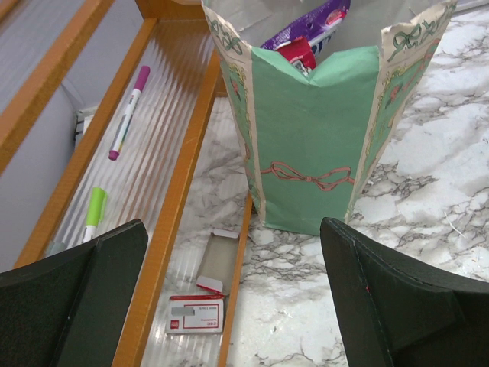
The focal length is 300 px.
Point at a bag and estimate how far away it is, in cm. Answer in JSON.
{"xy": [315, 131], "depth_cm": 25.7}
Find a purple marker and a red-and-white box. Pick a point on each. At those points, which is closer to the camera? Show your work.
Purple marker: pixel (116, 147), depth ≈ 31.8 cm
Red-and-white box: pixel (194, 313), depth ≈ 35.7 cm
Depths: 31.8 < 35.7
Closer to the camera: purple marker
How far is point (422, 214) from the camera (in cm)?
39.9
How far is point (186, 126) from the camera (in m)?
0.340
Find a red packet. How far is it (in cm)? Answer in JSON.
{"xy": [298, 51], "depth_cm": 26.7}
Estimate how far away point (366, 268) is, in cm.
9.5
